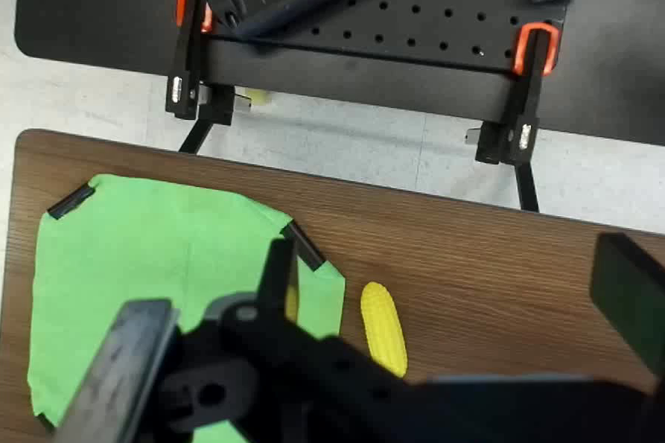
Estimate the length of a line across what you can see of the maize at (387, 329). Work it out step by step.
Actual size ≈ 3.4 cm
Endpoints: (364, 334), (402, 326)
Size in pixels = √((402 - 364)² + (334 - 326)²) = 39 px
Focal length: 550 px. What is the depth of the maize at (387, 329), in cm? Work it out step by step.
Distance = focal length × actual size / size in pixels = 550 × 3.4 / 39 = 47.9 cm
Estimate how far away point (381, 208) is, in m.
0.510
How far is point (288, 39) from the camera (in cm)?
50.3
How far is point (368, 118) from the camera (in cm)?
121.7
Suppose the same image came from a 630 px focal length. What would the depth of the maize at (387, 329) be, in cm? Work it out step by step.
Distance = focal length × actual size / size in pixels = 630 × 3.4 / 39 = 54.9 cm
